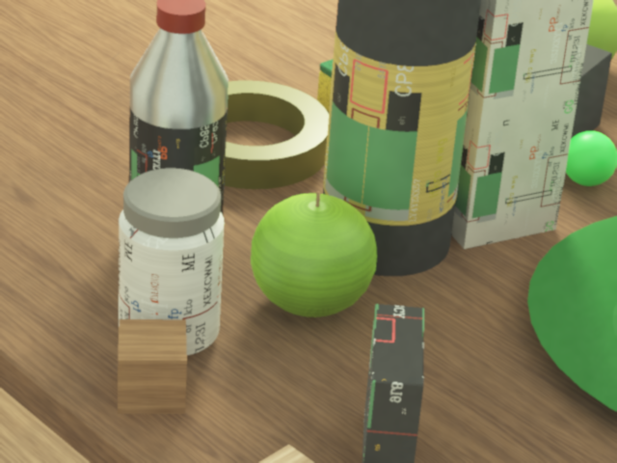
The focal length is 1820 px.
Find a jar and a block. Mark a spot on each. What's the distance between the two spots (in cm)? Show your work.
Jar: pixel (173, 252), depth ≈ 104.7 cm
Block: pixel (151, 367), depth ≈ 103.4 cm
Difference in the image plane ≈ 6.6 cm
Depth difference = 104.7 − 103.4 = 1.3 cm
Straight-line distance = √(difference in the image plane² + depth difference²) = √(6.6² + 1.3²) = 6.7 cm
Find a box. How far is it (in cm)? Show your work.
Pixel: (394, 385)
Edges: (367, 382), (423, 388)
Size in the image = √((423 − 367)² + (388 − 382)²) = 56 px
Actual size ≈ 3.0 cm
Depth = focal length × actual size / size in the image = 1820 × 3.0 / 56 = 97.5 cm
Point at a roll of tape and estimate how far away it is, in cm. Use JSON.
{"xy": [281, 156], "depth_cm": 125.5}
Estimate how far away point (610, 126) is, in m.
1.367
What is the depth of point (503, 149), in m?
1.183
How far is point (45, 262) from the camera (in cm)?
117.4
